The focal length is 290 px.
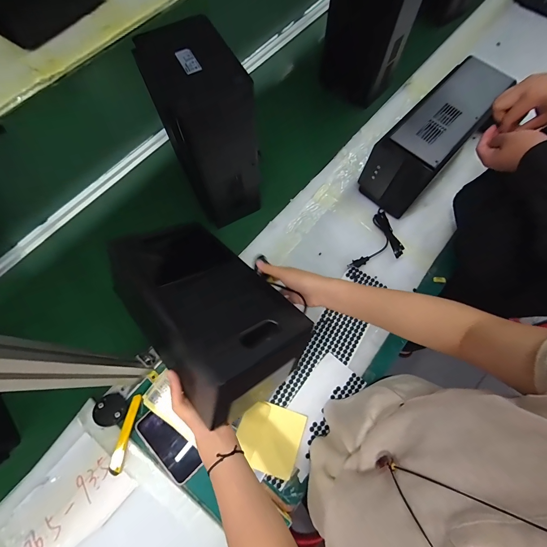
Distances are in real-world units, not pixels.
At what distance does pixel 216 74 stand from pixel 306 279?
0.354 metres

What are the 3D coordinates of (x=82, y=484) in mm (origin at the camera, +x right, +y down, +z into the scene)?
(-361, 399, 551)

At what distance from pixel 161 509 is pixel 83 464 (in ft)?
0.566

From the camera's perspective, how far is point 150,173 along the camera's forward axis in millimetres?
763

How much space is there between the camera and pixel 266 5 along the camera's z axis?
1.293 metres

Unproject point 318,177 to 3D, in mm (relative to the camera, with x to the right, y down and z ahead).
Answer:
(124, -264, 801)

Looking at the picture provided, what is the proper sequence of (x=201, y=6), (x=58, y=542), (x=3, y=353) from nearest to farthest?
(x=3, y=353), (x=58, y=542), (x=201, y=6)

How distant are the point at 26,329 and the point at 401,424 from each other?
84.3 centimetres

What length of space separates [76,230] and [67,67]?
1.925ft

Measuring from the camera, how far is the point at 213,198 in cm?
62.8

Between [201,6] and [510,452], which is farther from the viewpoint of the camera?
[201,6]

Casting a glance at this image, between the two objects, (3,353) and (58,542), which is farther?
(58,542)

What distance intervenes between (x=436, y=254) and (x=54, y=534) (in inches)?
38.29

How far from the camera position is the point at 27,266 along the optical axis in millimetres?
724

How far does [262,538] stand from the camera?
35.2 centimetres

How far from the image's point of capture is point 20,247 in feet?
2.396

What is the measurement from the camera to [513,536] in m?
0.179

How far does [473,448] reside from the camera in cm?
22.7

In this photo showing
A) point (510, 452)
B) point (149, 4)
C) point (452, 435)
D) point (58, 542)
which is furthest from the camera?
point (149, 4)

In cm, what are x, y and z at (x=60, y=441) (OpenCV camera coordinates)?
(-41.5, 32.8, 56.6)

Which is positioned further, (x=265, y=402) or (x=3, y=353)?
(x=265, y=402)

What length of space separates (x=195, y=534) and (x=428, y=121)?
942 millimetres

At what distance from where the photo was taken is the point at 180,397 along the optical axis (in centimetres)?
44.6
